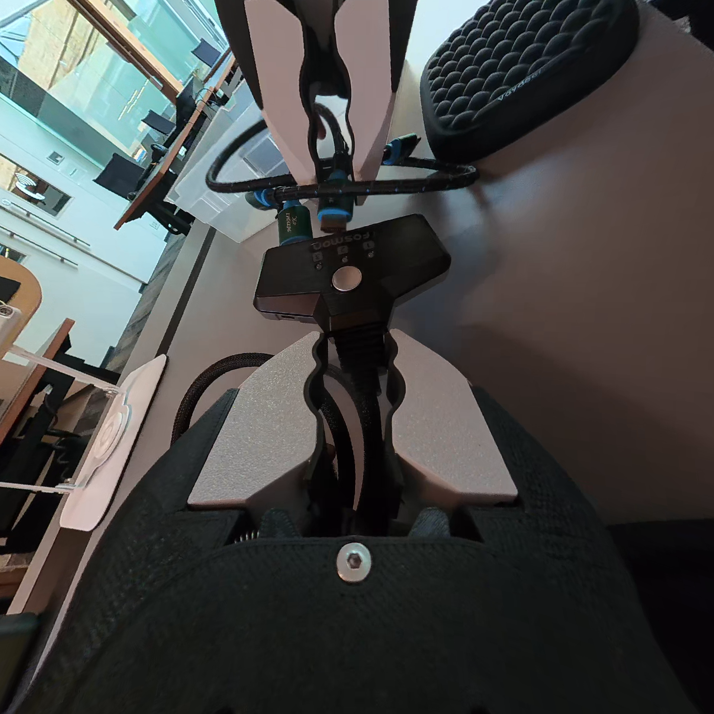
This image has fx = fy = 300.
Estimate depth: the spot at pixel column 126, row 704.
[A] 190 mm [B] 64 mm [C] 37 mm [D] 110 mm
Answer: C
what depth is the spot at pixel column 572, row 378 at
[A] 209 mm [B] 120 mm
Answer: B
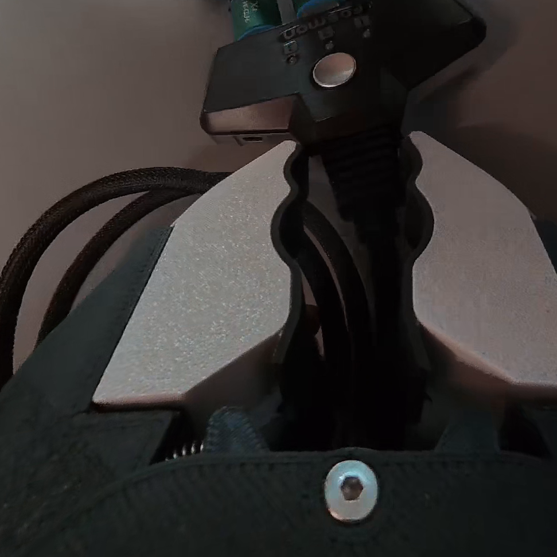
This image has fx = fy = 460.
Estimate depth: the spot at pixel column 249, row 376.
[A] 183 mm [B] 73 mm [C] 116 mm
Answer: B
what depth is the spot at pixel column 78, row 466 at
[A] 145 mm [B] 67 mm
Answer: B
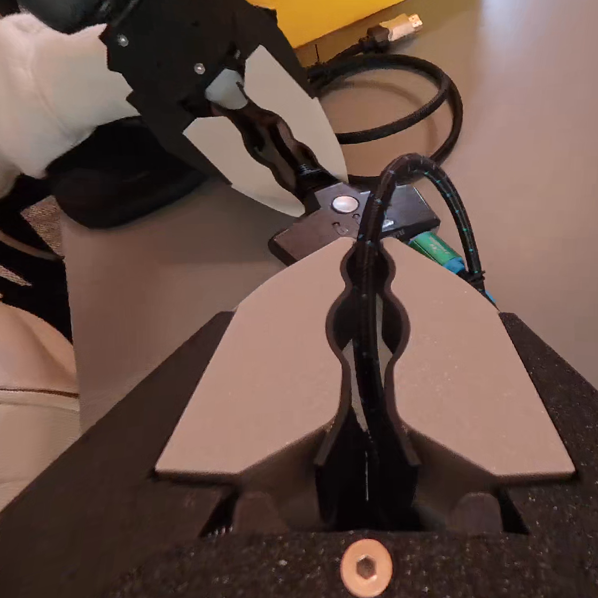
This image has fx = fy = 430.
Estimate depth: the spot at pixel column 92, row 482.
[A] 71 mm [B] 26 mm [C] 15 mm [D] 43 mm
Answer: A
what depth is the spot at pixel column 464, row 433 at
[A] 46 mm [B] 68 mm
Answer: B
